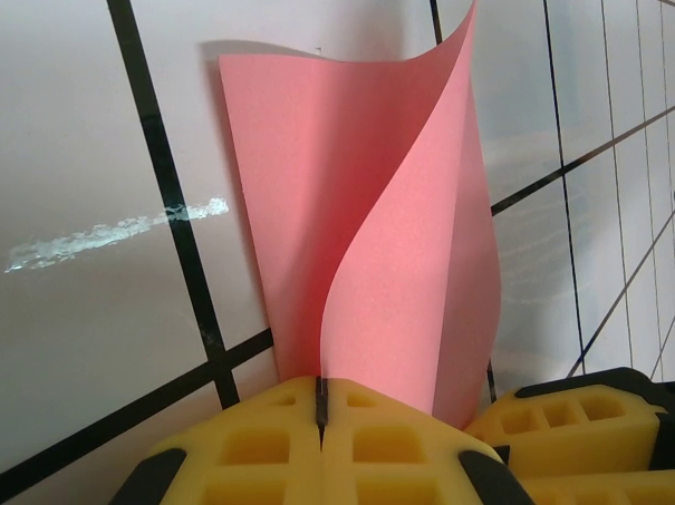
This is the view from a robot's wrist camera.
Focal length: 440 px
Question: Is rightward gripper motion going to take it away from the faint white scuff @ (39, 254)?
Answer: yes

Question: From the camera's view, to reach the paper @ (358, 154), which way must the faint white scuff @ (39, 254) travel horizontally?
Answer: right

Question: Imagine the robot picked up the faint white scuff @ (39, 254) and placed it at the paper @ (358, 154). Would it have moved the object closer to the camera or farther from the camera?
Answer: farther

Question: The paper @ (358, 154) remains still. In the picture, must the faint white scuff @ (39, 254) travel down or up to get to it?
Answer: up

